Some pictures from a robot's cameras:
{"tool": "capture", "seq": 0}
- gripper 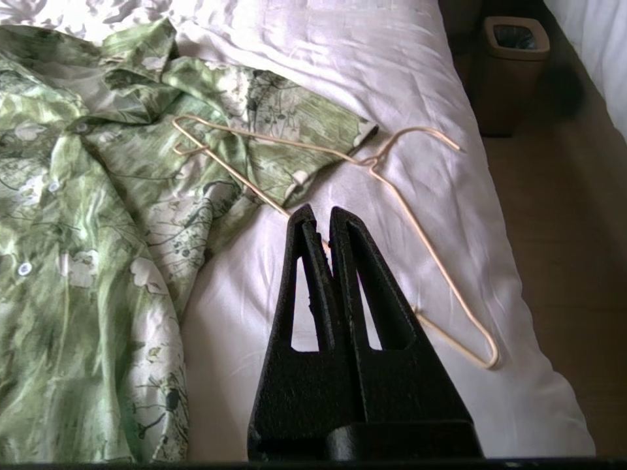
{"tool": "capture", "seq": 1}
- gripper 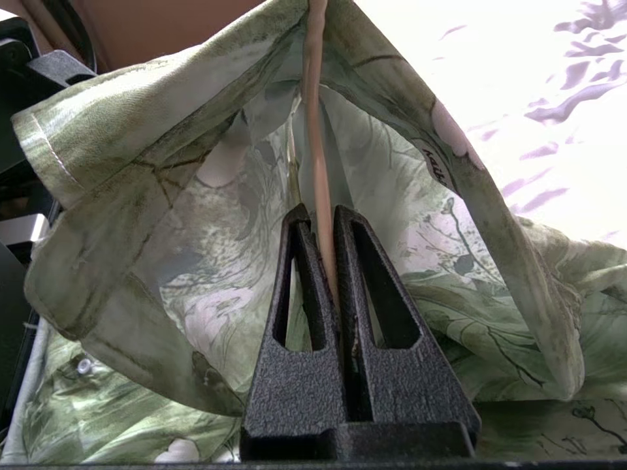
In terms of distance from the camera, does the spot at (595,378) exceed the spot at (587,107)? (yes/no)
no

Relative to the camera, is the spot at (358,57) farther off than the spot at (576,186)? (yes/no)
no

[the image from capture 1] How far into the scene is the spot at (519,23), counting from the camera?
572 mm

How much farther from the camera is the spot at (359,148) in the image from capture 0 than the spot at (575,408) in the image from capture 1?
239 mm

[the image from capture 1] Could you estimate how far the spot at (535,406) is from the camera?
237 mm

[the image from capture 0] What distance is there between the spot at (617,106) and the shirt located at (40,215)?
1052 mm

